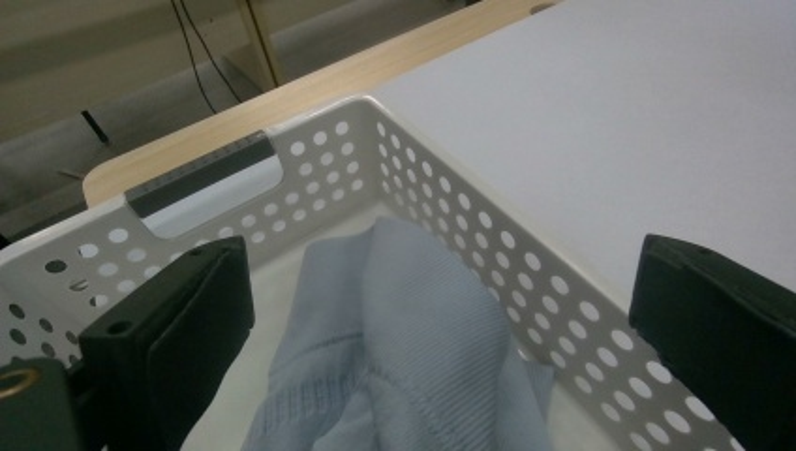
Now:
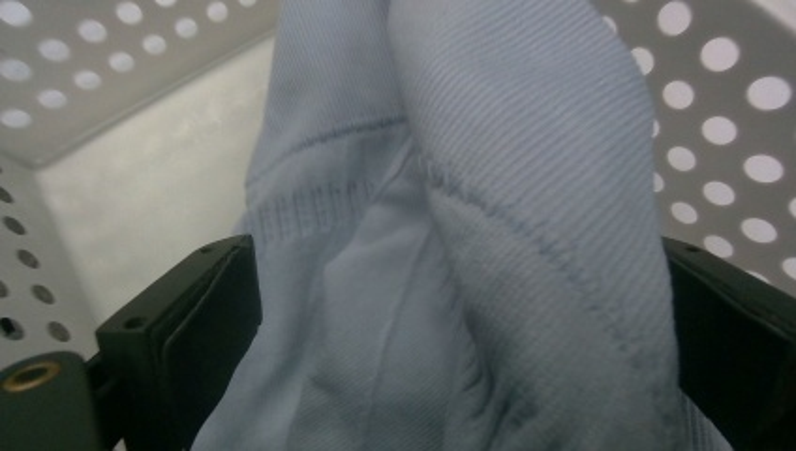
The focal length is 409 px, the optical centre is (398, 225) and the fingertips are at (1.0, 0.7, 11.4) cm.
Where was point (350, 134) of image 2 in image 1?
[343, 340]
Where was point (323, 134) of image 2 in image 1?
[325, 340]
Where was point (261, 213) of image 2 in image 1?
[278, 398]
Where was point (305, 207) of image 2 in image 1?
[309, 394]
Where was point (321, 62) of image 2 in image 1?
[328, 290]
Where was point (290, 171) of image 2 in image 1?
[301, 367]
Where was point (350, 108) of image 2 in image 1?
[344, 322]
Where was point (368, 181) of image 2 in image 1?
[355, 374]
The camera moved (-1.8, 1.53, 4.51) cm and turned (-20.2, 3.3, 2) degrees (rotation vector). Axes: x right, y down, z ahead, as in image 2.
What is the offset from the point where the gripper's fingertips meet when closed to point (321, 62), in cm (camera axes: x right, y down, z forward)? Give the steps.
Match in image 1: (328, 290)
Lens distortion: small
Without the rotation = (328, 290) rotated by (20.2, -3.3, -2) degrees = (303, 147)
Disparity in y = 147 − 62 = 85 px
Pixels from centre = 147 − 225 = -78 px
Depth = (focal length × move down − pixels from centre × move ahead) / disparity = (409 × 1.53 − (-78) × 4.51) / 85 = (625.77 − (-351.78)) / 85 = 977.55 / 85 = 11.5 cm
Right of the camera = (x − centre x) × depth / focal length = (321 − 398) × 11.5 / 409 = -2.2 cm
Down from the camera = (y − centre y) × depth / focal length = (62 − 225) × 11.5 / 409 = -4.6 cm
Offset = (right, down, depth) − fingertips = (-2.2, -4.6, 11.5) − (1.0, 0.7, 11.4) = (-3.2, -5.3, 0.1) cm
If I closed now, would that point be between the fingertips? no
